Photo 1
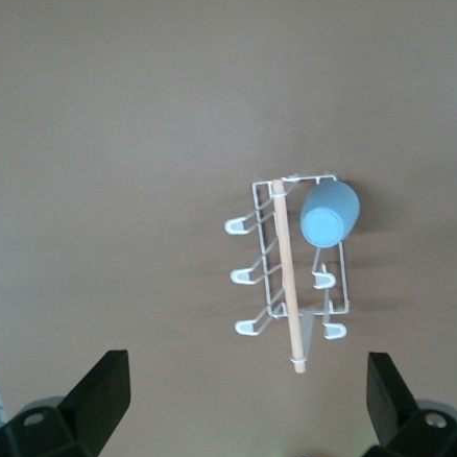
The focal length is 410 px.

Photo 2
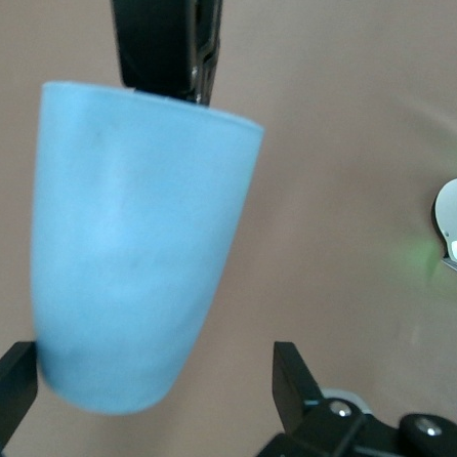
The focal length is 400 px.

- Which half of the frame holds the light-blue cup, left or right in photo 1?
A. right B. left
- A
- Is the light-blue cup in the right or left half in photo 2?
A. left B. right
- A
